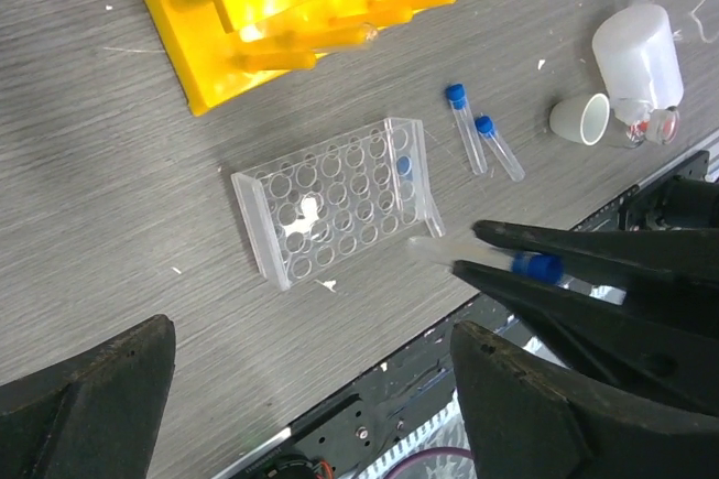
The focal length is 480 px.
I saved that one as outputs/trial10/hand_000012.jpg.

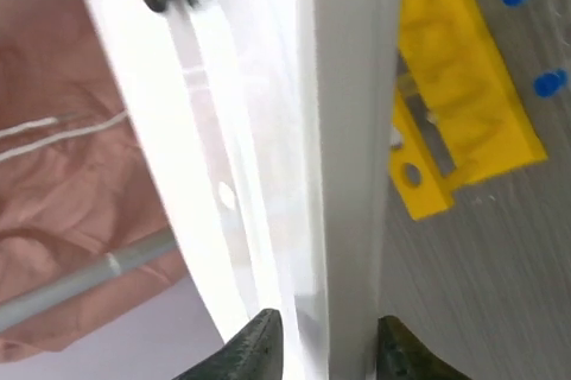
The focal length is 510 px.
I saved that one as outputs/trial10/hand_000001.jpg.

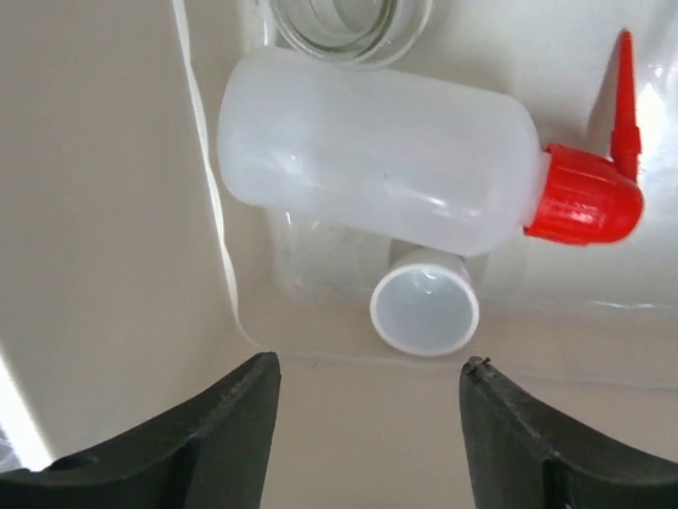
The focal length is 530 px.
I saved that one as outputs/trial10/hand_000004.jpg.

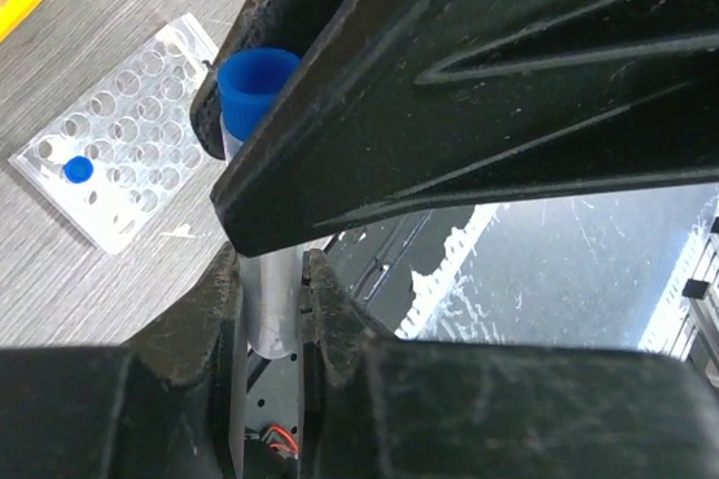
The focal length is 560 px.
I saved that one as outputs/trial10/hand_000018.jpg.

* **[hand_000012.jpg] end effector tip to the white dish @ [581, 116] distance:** 39.4 cm
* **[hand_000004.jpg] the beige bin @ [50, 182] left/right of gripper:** left
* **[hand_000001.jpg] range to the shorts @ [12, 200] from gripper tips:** 43.0 cm
